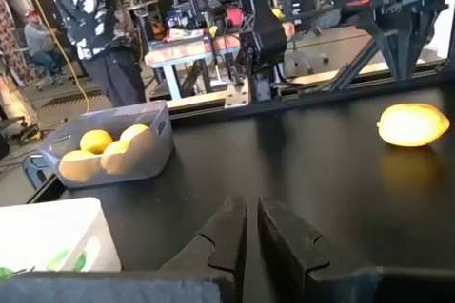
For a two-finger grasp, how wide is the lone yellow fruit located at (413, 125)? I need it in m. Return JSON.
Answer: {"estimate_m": 0.057}
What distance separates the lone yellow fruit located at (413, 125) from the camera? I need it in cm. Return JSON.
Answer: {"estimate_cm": 39.3}
